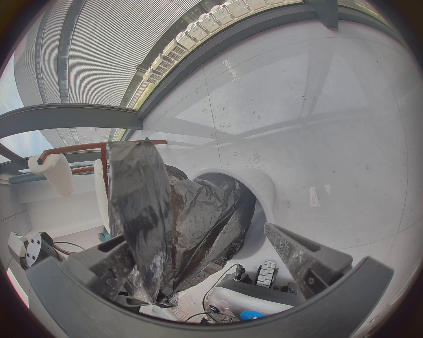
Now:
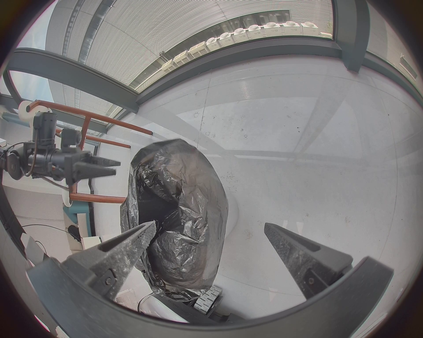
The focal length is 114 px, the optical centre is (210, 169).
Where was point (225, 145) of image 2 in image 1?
[242, 130]
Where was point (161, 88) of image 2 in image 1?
[158, 98]
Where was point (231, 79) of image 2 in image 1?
[225, 68]
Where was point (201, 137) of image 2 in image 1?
[217, 130]
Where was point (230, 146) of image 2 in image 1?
[248, 130]
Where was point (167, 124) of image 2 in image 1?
[179, 129]
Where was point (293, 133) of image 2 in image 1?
[300, 102]
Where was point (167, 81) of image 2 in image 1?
[162, 89]
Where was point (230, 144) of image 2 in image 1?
[247, 128]
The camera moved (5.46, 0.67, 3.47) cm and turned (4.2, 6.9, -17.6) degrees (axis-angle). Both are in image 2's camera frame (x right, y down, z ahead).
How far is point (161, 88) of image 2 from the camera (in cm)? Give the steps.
Match in image 1: (158, 98)
Lens distortion: too large to triangulate
Depth by eye: about 66.0 cm
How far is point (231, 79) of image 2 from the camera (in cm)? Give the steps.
Match in image 1: (225, 68)
Lens distortion: too large to triangulate
Depth by eye: about 42.5 cm
